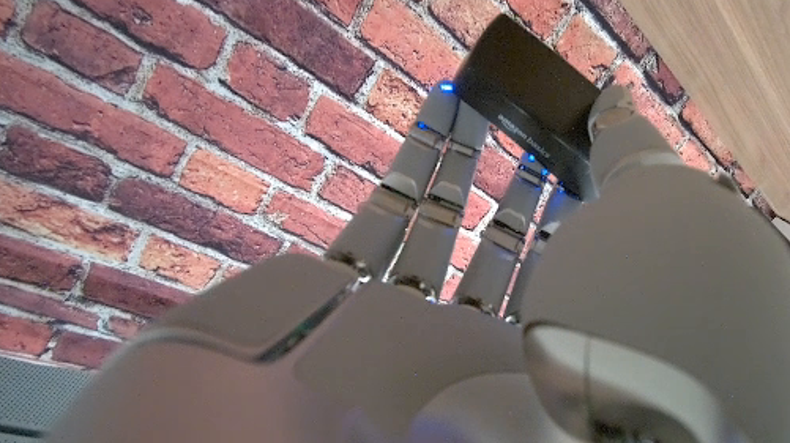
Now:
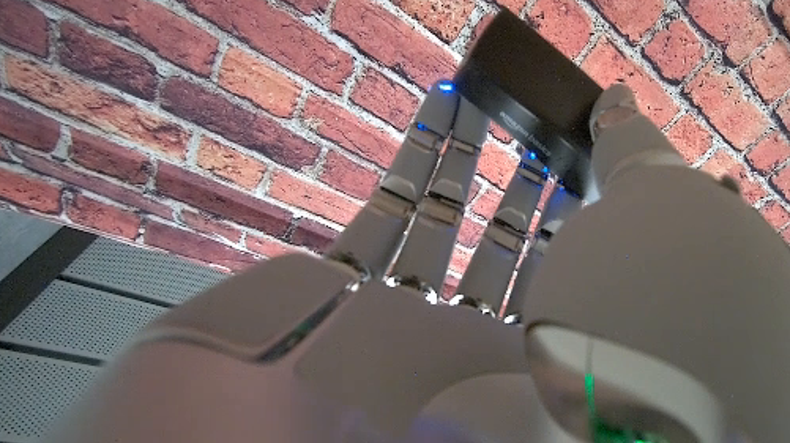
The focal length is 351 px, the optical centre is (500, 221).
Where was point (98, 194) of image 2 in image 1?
[5, 305]
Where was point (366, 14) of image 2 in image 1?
[340, 121]
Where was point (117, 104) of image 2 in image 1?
[56, 206]
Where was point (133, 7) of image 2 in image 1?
[98, 113]
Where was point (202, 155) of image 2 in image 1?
[147, 255]
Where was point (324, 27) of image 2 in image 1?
[298, 131]
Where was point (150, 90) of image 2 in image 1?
[99, 191]
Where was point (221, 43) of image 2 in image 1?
[189, 145]
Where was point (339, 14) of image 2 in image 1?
[314, 120]
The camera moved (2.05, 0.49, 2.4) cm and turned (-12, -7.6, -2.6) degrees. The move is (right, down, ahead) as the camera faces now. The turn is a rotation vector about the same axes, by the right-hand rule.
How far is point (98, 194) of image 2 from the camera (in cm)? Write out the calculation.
In image 1: (5, 305)
Lens distortion: small
Without the rotation = (5, 305) rotated by (12, 7.6, 2.6) degrees = (129, 205)
Parallax in x = 129 − 98 = 31 px
Pixels from centre = 129 − 500 = -371 px
Depth = (focal length × move right − pixels from centre × move ahead) / parallax = (351 × 2.05 − (-371) × 2.4) / 31 = (719.55 − (-890.4)) / 31 = 1609.95 / 31 = 51.9 cm
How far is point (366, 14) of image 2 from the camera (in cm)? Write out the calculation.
In image 1: (340, 121)
Lens distortion: small, but non-square pixels can throw off triangulation
Estimated depth ≈ 42.0 cm
